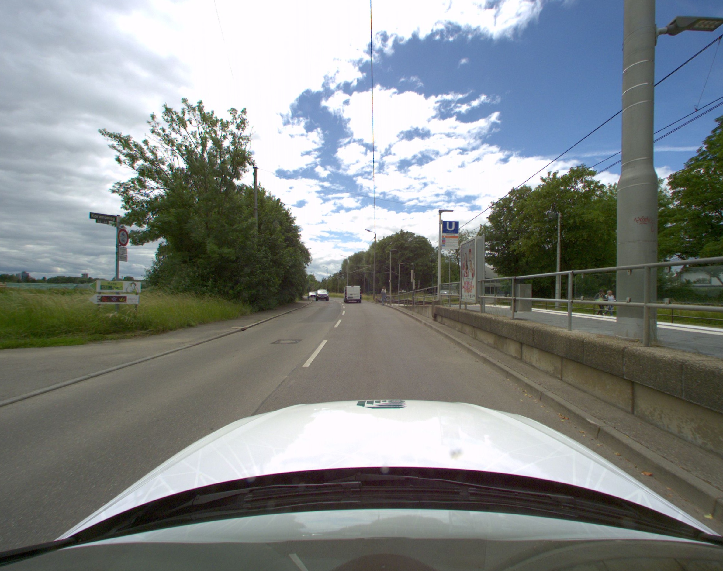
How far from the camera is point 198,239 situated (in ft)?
56.2

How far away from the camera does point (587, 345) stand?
11.7 feet

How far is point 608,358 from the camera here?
3216 millimetres

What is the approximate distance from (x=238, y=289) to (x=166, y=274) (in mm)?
5767

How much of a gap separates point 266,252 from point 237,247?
342 centimetres

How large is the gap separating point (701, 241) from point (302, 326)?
26.2 metres

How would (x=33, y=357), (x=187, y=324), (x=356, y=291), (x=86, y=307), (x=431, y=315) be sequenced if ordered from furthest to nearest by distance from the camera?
1. (x=356, y=291)
2. (x=431, y=315)
3. (x=187, y=324)
4. (x=86, y=307)
5. (x=33, y=357)

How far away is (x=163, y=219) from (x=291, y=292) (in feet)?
45.3

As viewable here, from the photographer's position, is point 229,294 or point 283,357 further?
point 229,294

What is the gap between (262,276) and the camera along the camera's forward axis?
18693 mm

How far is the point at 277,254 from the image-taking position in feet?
82.4

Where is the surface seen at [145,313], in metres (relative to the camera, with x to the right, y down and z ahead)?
(-7.20, 0.94, 10.27)

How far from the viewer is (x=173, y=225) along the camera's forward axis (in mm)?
16499

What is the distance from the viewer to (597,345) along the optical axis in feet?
11.1

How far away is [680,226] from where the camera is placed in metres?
20.2

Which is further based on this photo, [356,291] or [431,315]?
[356,291]

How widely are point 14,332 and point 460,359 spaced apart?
1143 centimetres

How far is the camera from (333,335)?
9803 mm

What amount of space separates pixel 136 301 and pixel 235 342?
3.98 meters

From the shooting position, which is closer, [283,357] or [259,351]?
[283,357]

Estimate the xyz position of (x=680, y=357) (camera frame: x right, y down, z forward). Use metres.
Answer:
(2.90, 0.65, 2.52)

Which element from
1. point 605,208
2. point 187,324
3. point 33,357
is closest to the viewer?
point 33,357

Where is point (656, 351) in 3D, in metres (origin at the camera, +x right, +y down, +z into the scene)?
(2.90, 0.64, 2.74)
